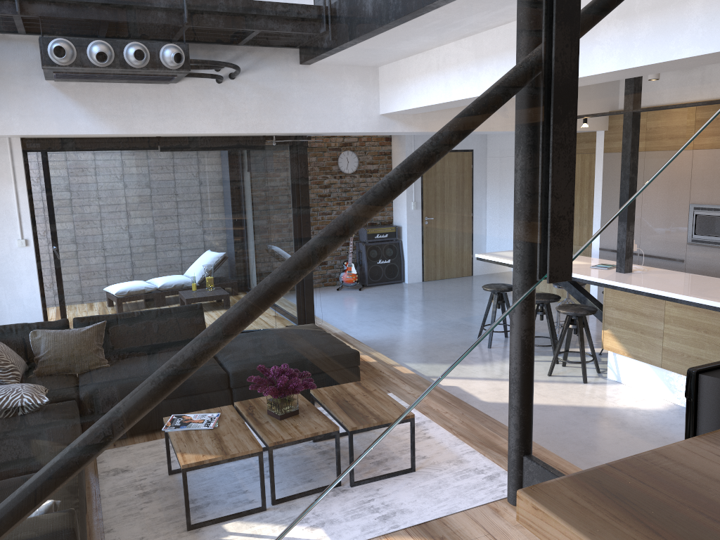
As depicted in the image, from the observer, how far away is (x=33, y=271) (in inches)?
15.6

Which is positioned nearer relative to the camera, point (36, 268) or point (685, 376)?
point (36, 268)

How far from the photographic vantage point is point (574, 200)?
57 cm

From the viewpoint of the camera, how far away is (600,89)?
57 centimetres

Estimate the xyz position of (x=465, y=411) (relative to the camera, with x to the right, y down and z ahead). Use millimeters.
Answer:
(793, 990, 4675)

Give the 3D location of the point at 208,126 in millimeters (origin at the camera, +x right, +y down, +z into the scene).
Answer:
(-104, -105, 427)

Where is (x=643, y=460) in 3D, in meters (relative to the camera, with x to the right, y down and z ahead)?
(0.26, 0.16, 0.56)

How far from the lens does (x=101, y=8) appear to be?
0.39 m

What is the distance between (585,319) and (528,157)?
540cm

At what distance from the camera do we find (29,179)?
15.3 inches

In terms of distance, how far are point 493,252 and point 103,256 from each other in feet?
1.04

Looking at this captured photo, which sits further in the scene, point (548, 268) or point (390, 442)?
point (390, 442)

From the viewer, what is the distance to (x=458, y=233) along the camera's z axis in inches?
20.7

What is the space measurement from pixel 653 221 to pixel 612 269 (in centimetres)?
154

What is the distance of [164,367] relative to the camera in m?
0.44

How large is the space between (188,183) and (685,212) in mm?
7130

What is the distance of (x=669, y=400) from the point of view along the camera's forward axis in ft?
16.4

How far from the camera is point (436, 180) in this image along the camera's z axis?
0.51m

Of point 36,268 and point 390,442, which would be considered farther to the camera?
point 390,442

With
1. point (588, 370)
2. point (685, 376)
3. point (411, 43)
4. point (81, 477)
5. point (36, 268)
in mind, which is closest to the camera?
point (36, 268)

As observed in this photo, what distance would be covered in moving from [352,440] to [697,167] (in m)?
6.95

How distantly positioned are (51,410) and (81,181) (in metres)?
0.15

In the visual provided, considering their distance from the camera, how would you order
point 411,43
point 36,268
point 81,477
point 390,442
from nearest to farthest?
1. point 36,268
2. point 81,477
3. point 411,43
4. point 390,442
